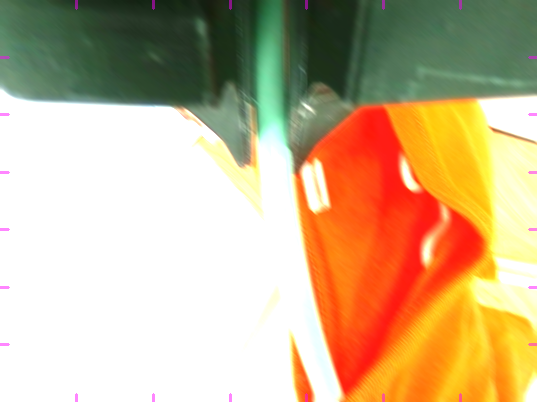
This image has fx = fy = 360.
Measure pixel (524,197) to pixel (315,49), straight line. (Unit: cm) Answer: 53.8cm
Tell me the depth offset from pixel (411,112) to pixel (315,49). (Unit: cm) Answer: -8.8cm
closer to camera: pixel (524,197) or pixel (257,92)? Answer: pixel (257,92)
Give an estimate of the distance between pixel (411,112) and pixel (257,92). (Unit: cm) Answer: 7.2cm
